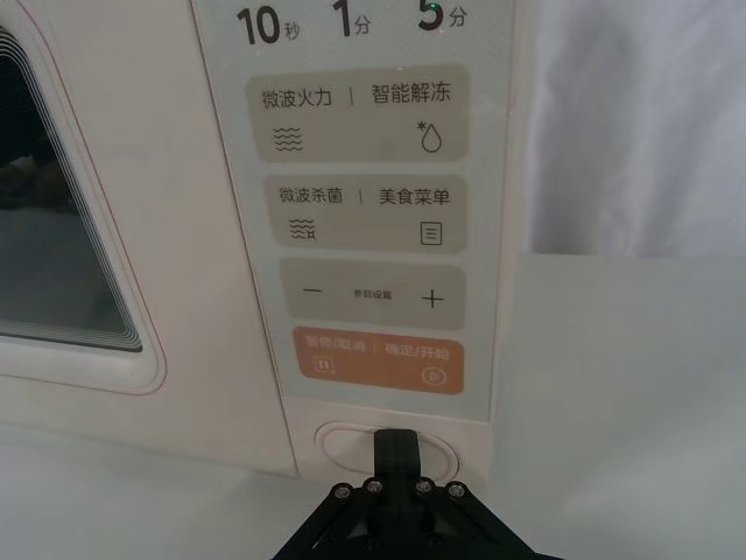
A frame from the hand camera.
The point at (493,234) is 14 cm above the table.
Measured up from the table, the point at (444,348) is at 10 cm.
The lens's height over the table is 19 cm.
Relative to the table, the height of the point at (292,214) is 14 cm.
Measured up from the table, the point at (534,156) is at 6 cm.
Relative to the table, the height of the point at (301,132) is 16 cm.
